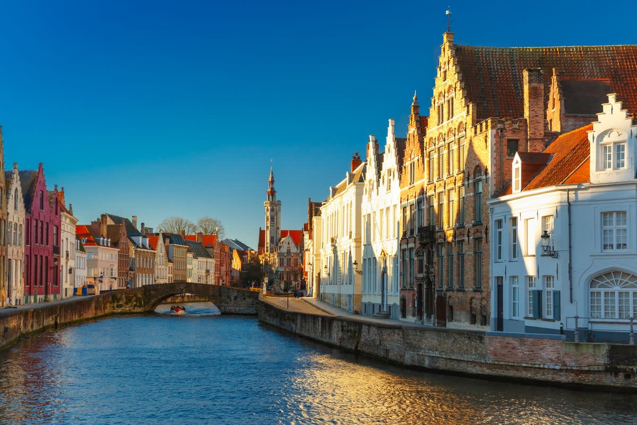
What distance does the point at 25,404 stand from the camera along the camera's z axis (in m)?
22.9

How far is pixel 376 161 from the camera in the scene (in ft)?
168

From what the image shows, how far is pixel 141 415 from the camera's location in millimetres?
22156

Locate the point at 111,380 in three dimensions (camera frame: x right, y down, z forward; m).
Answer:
(-7.11, 5.75, 28.36)

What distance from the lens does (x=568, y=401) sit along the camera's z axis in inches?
879

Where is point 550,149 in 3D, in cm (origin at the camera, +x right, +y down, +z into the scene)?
(891, -241, 3170)

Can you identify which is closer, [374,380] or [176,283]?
[374,380]

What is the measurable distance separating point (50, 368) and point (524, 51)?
24.3 m

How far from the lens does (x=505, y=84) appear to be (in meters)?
36.6

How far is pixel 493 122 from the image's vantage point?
32719 millimetres

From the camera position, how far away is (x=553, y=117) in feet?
111

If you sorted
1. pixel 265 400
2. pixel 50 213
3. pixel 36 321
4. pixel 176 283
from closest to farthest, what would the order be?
pixel 265 400
pixel 36 321
pixel 50 213
pixel 176 283

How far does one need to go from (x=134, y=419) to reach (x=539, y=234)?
14740mm

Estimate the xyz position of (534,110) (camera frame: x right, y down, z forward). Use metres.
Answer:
(8.66, -4.10, 33.16)

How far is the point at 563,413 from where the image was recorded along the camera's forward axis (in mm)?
21000

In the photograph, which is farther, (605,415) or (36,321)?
(36,321)

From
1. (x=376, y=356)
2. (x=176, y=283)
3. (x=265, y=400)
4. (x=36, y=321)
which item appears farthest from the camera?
(x=176, y=283)

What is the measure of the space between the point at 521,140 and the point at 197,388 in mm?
15852

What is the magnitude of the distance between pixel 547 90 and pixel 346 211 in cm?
2420

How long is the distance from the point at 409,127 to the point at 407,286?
324 inches

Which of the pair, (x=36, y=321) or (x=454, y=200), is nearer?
(x=454, y=200)

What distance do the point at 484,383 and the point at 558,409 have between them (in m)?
4.09

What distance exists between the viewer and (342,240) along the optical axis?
59.1 metres
